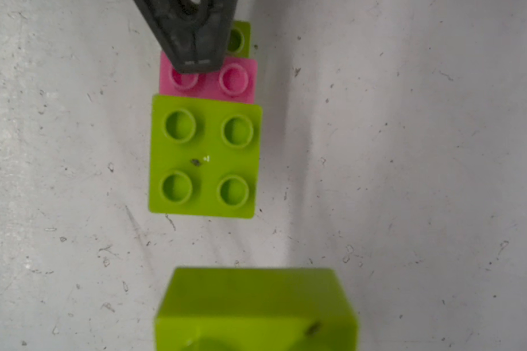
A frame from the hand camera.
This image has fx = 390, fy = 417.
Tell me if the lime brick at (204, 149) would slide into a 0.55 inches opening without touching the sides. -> No
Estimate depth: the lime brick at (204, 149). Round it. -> 5 inches
